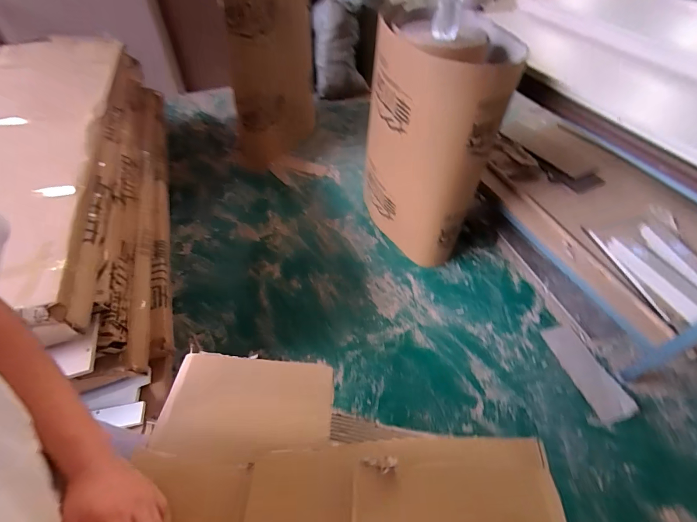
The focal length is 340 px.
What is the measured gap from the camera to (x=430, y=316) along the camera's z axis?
1.661m

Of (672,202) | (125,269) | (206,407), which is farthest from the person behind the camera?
(672,202)

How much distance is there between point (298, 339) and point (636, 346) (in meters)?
1.451

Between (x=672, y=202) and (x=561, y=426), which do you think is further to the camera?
(x=672, y=202)

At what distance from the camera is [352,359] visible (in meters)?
1.500

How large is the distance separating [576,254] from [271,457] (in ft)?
5.607

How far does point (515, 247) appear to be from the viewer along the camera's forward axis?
1910 mm

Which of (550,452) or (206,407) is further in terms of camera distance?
(550,452)

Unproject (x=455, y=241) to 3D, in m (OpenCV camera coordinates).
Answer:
(0.637, -0.116, 2.019)

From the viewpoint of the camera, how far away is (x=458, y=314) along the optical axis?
1.667m

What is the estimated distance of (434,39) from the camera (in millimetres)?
1291

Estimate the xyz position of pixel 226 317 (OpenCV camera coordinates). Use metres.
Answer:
(-0.584, 0.270, 1.627)

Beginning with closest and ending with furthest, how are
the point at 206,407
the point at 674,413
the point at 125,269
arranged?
the point at 206,407 → the point at 125,269 → the point at 674,413

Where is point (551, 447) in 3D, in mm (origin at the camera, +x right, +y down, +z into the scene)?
(763, 702, 1277)

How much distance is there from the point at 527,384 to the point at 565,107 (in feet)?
3.958

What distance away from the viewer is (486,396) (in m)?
1.399

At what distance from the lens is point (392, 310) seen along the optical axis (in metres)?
1.661

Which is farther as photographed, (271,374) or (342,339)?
(342,339)

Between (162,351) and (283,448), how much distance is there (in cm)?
89.2

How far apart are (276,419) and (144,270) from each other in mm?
1045

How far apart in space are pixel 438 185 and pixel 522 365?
35.83 inches

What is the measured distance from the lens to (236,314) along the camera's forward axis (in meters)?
1.631

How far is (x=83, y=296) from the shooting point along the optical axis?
96.0 cm
